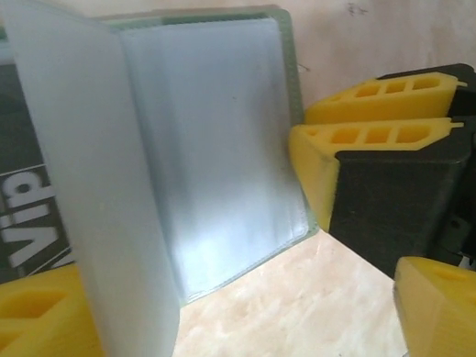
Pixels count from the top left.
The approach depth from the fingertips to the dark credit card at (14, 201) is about 10 millimetres.
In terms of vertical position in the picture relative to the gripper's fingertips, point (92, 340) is further down.
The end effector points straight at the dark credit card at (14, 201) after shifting 69 millimetres left and 15 millimetres up.
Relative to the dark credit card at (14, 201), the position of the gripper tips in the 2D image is lower.
